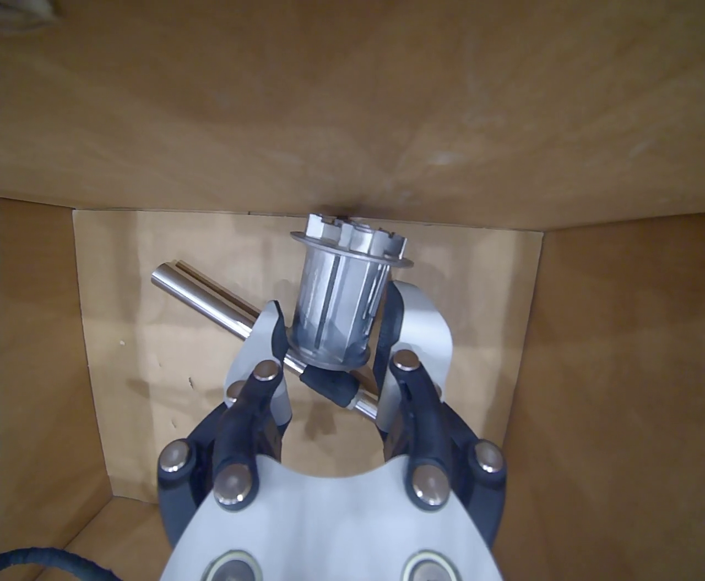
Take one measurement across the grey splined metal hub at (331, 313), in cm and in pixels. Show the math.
Actual size: about 6.5 cm
Edges: (316, 368), (358, 223)
Size in pixels = sqrt((358 - 316)^2 + (368 - 223)^2) = 151 px
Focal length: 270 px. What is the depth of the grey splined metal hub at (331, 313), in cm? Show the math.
Depth = focal length * actual size / size in pixels = 270 * 6.5 / 151 = 11.6 cm
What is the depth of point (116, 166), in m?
0.077
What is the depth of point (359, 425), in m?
0.173
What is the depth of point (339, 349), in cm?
12.1
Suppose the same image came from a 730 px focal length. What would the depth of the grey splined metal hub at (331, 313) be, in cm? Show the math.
Depth = focal length * actual size / size in pixels = 730 * 6.5 / 151 = 31.4 cm
